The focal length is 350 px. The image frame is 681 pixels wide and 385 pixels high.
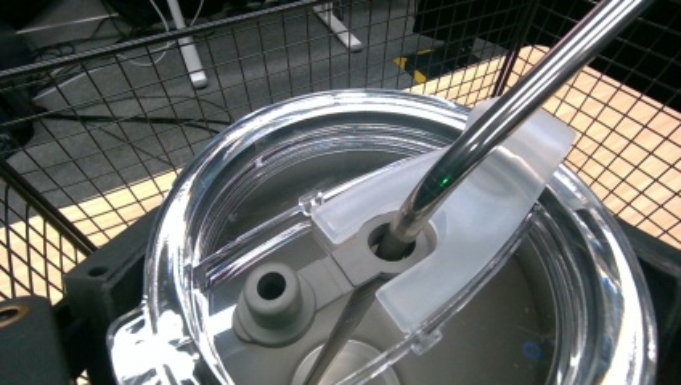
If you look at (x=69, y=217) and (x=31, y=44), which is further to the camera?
(x=31, y=44)

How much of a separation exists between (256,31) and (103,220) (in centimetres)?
173.8

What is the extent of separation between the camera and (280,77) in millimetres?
1558

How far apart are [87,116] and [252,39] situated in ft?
2.69

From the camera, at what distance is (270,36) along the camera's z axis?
5.707 ft

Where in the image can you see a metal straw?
[521,97]

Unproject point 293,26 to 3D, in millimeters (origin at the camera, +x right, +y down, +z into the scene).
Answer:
(-245, -860, 1794)

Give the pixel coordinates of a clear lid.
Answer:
[265,217]

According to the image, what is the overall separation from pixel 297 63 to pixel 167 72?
57.6 cm

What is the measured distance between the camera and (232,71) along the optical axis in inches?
61.66

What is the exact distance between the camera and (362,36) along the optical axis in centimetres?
169.4

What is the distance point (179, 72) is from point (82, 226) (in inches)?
57.73

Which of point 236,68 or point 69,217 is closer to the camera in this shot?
point 69,217

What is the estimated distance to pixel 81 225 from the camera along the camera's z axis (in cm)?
28.0

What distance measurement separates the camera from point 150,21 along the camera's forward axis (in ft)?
5.64

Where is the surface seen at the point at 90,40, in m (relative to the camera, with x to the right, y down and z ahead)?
(-1.205, -0.734, 1.667)

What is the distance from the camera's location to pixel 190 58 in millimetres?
1554

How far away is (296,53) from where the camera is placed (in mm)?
1642
